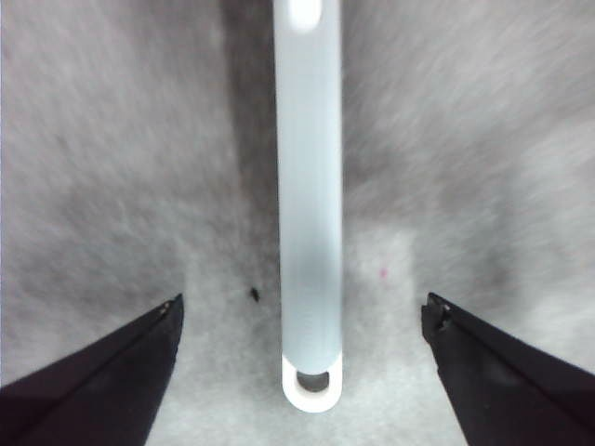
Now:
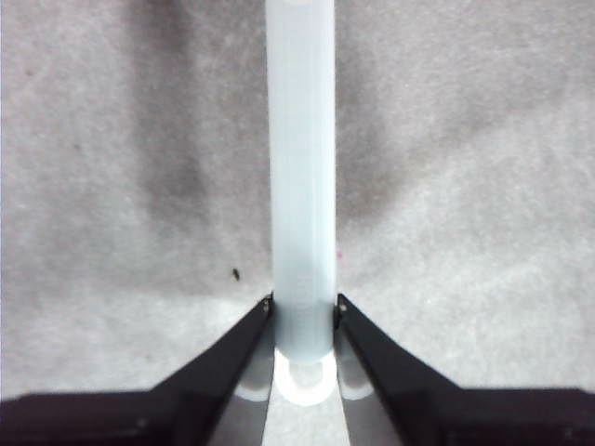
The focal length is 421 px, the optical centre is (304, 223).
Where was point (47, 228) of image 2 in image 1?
[25, 240]
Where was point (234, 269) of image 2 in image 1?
[253, 289]
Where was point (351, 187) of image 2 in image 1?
[398, 187]
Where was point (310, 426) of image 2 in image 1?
out of view
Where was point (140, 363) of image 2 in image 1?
hidden
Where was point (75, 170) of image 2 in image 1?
[59, 169]
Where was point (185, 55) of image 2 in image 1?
[193, 28]
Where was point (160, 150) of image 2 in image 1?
[162, 143]
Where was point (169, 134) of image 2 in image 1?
[173, 124]
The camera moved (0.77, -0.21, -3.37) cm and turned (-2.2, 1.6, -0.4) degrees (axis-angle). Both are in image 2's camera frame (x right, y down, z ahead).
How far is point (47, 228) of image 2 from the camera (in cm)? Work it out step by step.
In image 1: (25, 240)
Lens distortion: small
Without the rotation = (25, 240) rotated by (2.2, -1.6, 0.4) degrees = (8, 222)
Parallax in x = 8 - 47 = -39 px
Pixels from centre = 8 - 304 = -296 px
Depth = (focal length * move right - pixels from centre * move ahead) / parallax = (421 * 0.77 - (-296) * (-3.37)) / (-39) = (324.17 - 997.52) / (-39) = -673.35 / (-39) = 17.3 cm
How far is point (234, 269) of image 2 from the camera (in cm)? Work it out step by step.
In image 1: (253, 289)
Lens distortion: small
Without the rotation = (253, 289) rotated by (2.2, -1.6, 0.4) degrees = (241, 272)
Parallax in x = 241 - 234 = 7 px, too small to triangulate
Depth by eye: about 17.3 cm
